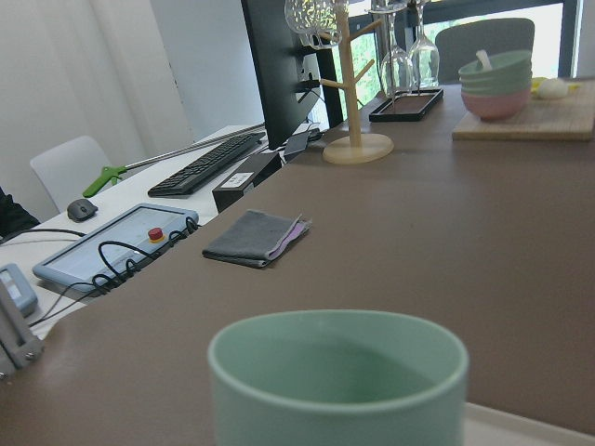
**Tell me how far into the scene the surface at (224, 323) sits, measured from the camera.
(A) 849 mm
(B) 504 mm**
(B)

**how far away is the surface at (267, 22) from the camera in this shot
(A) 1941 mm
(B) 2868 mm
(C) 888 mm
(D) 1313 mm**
(C)

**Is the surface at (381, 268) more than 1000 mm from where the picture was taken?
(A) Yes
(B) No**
(B)

